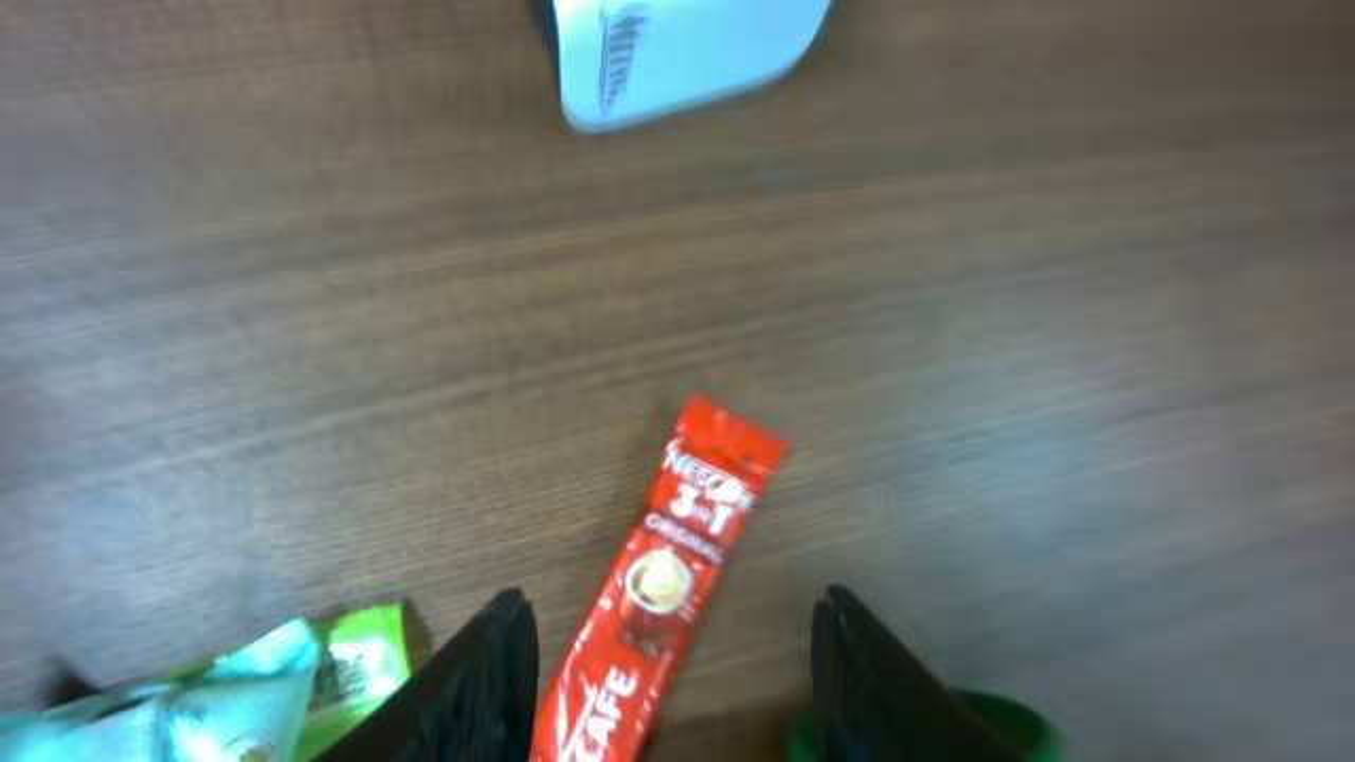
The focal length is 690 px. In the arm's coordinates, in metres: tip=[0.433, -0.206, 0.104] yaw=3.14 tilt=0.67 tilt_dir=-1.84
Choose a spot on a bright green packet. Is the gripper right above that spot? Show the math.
Bright green packet: pixel (365, 655)
Going straight down, the gripper lands at: (598, 564)
Offset right in the picture ~ -0.061 m
Offset up in the picture ~ -0.022 m
Picture right, in the arm's axes = (cos(yaw), sin(yaw)) = (cos(3.14), sin(3.14)) = (-1.000, 0.002)
Picture up, in the arm's axes = (-sin(yaw), cos(yaw)) = (-0.002, -1.000)
Move = offset right * picture right + offset up * picture up = -0.061 * (-1.000, 0.002) + (-0.022) * (-0.002, -1.000) = (0.061, 0.022) m
New position = tip + move = (0.433, -0.206) + (0.061, 0.022) = (0.494, -0.184) m
Length of the move = sqrt(0.061**2 + 0.022**2) = 0.065 m
Lined up (within 0.02 m)? 0.065 >= 0.02, so no
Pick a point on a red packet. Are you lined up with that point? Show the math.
Red packet: pixel (723, 456)
Going straight down, the gripper lands at: (598, 564)
Offset right in the picture ~ 0.035 m
Offset up in the picture ~ 0.032 m
Picture right, in the arm's axes = (cos(yaw), sin(yaw)) = (cos(3.14), sin(3.14)) = (-1.000, 0.002)
Picture up, in the arm's axes = (-sin(yaw), cos(yaw)) = (-0.002, -1.000)
Move = offset right * picture right + offset up * picture up = 0.035 * (-1.000, 0.002) + 0.032 * (-0.002, -1.000) = (-0.035, -0.032) m
New position = tip + move = (0.433, -0.206) + (-0.035, -0.032) = (0.398, -0.238) m
Length of the move = sqrt((-0.035)**2 + (-0.032)**2) = 0.047 m
Lined up (within 0.02 m)? 0.047 >= 0.02, so no
